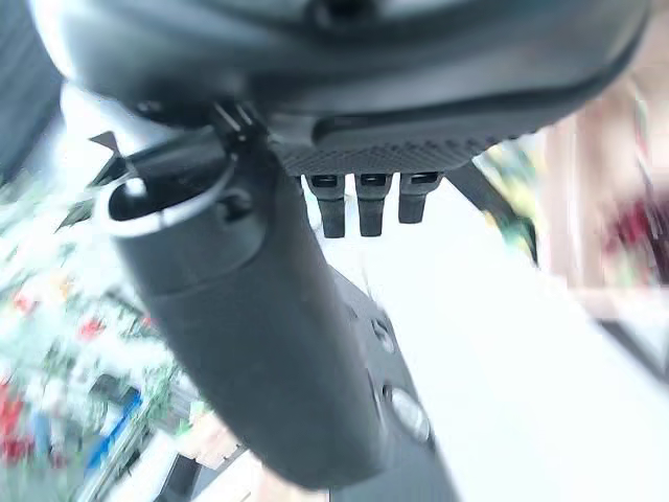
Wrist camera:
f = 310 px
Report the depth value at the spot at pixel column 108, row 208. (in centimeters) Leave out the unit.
5.6
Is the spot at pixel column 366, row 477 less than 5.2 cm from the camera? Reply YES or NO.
NO
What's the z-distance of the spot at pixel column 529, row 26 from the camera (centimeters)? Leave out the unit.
4.1
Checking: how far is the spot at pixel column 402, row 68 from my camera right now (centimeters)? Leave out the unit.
4.5
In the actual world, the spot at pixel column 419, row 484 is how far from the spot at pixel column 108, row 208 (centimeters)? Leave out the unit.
17.4
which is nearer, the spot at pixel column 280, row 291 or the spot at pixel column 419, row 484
spot at pixel column 280, row 291
